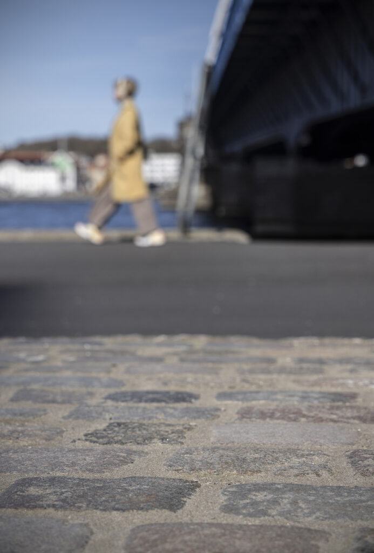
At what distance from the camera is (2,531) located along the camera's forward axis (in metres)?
1.87

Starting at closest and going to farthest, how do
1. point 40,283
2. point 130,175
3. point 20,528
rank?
1. point 20,528
2. point 40,283
3. point 130,175

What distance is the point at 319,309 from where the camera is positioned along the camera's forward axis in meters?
5.90

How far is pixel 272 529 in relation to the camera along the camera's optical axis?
1.89 m

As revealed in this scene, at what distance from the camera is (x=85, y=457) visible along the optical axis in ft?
8.11

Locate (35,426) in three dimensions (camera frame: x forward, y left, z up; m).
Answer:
(2.86, 0.54, -0.54)

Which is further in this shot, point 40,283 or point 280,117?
point 280,117

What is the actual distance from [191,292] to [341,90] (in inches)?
420

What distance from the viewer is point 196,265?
8992 millimetres

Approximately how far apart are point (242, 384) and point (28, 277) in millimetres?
4747

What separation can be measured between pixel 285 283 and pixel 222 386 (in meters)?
4.08

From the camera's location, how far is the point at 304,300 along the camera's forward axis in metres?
6.34

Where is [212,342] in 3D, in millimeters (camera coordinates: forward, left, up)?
(4648, -151, -382)

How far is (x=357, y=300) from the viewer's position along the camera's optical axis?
20.8 ft

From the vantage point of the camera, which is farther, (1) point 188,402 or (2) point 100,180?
(2) point 100,180

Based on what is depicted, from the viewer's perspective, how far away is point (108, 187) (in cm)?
1126

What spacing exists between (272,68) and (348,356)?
2079 cm

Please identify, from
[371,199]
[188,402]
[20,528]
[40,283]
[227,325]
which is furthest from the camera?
[371,199]

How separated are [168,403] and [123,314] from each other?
2.58 m

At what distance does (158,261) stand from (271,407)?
643 centimetres

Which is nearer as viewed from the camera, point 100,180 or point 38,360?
point 38,360

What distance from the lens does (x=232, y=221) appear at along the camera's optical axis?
3500 cm

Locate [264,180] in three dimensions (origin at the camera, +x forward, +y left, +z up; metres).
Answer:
(20.17, -1.95, 2.43)
